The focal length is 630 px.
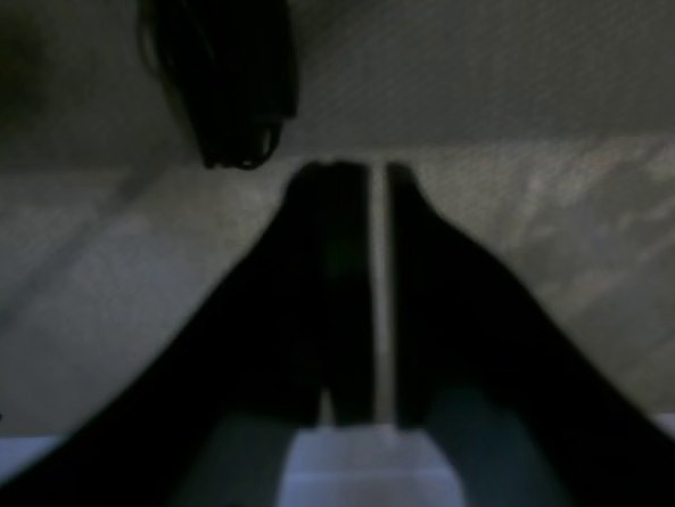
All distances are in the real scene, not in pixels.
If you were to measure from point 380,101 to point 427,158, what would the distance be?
94mm

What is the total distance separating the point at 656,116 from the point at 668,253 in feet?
0.778

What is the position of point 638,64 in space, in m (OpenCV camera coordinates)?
(0.313, -0.196, 0.630)

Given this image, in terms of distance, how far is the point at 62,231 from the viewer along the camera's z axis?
0.807m

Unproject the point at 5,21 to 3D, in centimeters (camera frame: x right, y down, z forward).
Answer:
(-31.7, -22.2, 61.6)

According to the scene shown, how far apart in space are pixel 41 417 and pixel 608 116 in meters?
1.020

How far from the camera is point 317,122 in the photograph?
68.8 cm

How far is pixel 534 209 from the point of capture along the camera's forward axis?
77.3 centimetres

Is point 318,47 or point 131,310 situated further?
point 131,310

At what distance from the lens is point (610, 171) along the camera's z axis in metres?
0.730

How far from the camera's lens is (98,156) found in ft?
2.383

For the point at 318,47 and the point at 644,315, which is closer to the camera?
the point at 318,47

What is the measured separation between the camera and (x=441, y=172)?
0.736m

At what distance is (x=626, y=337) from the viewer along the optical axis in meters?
0.956

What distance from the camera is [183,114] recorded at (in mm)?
685

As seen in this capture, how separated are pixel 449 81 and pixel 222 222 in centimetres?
33.0

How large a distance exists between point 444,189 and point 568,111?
0.169m

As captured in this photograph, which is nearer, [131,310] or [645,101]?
[645,101]

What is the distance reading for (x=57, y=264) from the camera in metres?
0.850

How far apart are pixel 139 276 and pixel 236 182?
8.60 inches

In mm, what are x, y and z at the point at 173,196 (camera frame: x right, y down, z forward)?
(-195, -68, 765)
